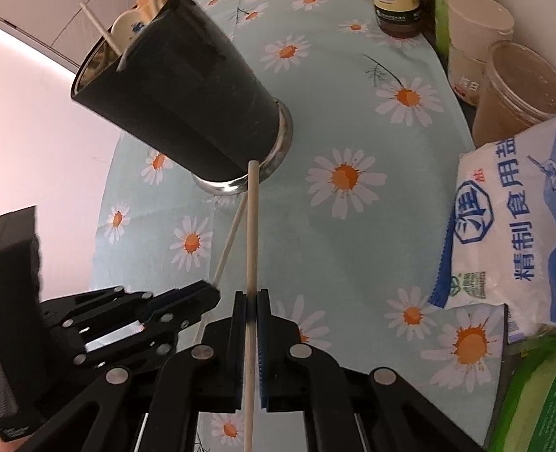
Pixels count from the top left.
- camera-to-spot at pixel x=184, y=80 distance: 139 millimeters
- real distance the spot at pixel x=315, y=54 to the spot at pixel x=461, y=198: 219 millimeters
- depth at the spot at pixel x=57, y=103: 1030 millimeters
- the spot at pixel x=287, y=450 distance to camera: 164 millimeters
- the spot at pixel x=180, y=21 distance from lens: 116 millimeters
